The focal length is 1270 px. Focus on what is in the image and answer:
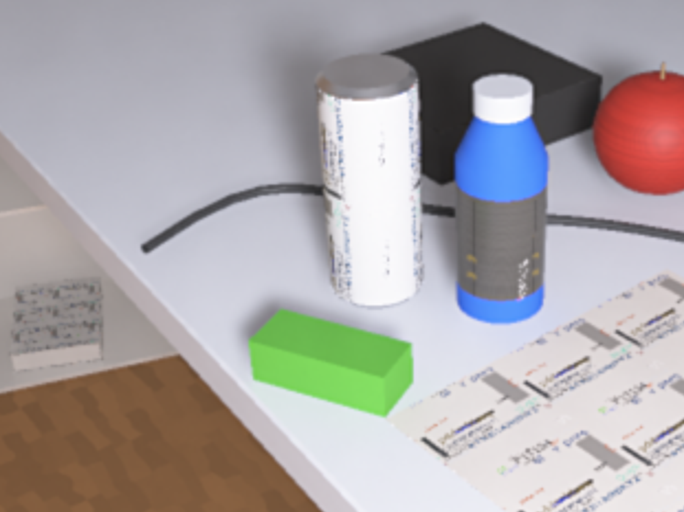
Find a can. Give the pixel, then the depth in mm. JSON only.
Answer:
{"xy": [370, 179], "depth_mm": 668}

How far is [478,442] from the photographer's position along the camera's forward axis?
0.61m

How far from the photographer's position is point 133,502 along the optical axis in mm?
1593

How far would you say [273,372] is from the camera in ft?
2.15

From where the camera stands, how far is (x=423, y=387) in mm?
652

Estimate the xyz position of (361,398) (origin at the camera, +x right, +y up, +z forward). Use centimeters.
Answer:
(1.0, -7.1, 63.4)

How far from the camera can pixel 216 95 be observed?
972mm

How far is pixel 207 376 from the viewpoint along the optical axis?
0.71m

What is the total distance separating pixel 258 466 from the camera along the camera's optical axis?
163.3 cm

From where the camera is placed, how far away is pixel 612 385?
0.64 metres
